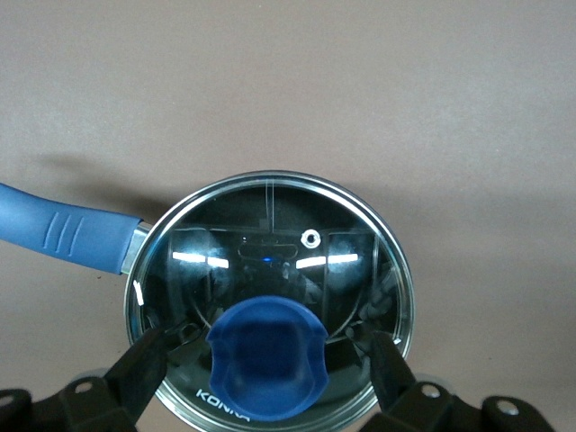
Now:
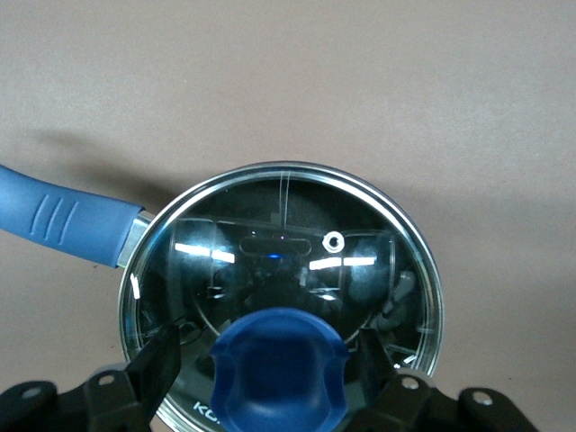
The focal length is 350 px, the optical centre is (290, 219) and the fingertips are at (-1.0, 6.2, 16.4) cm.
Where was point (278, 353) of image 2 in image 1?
[266, 336]
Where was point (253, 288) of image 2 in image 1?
[243, 284]
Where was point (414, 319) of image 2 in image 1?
[396, 306]
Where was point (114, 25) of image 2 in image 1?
[107, 56]
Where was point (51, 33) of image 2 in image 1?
[50, 67]
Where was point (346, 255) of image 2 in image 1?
[327, 252]
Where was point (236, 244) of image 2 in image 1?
[229, 249]
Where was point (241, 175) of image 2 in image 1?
[228, 184]
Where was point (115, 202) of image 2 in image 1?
[116, 215]
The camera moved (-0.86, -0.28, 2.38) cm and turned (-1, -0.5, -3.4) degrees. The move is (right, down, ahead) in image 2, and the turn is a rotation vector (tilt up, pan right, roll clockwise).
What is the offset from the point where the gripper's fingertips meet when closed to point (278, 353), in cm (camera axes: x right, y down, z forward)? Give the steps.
Same point in image 1: (266, 336)
Lens distortion: small
With the camera's turn undone = (266, 336) rotated by (1, 0.5, 3.4) degrees = (263, 328)
Disparity in y = 328 - 353 = -25 px
Pixels from centre = 328 - 219 = 109 px
Depth = (focal length * move down - pixels from centre * move ahead) / disparity = (350 * (-0.28) - 109 * 2.38) / (-25) = (-98 - 259.42) / (-25) = -357.42 / (-25) = 14.3 cm
Right of the camera = (x - centre x) * depth / focal length = (278 - 290) * 14.3 / 350 = -0.5 cm
Down from the camera = (y - centre y) * depth / focal length = (353 - 219) * 14.3 / 350 = 5.5 cm
Offset = (right, down, depth) - fingertips = (-0.5, 5.5, 14.3) - (-1.0, 6.2, 16.4) = (0.5, -0.7, -2.1) cm
Would closing now pinch that exact spot? yes
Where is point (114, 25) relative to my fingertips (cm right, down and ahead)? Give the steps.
Same point in image 1: (107, 56)
Lens distortion: small
With the camera's turn undone = (107, 56) rotated by (1, 0.5, 3.4) degrees = (120, 39)
Disparity in y = 39 - 25 = 14 px
Pixels from centre = 39 - 219 = -180 px
Depth = (focal length * move down - pixels from centre * move ahead) / disparity = (350 * (-0.28) - (-180) * 2.38) / 14 = (-98 - (-428.4)) / 14 = 330.4 / 14 = 23.6 cm
Right of the camera: about -12.0 cm
Down from the camera: about -13.3 cm
Offset = (right, down, depth) - fingertips = (-12.0, -13.3, 23.6) - (-1.0, 6.2, 16.4) = (-11.0, -19.5, 7.2) cm
Would closing now pinch that exact spot? no
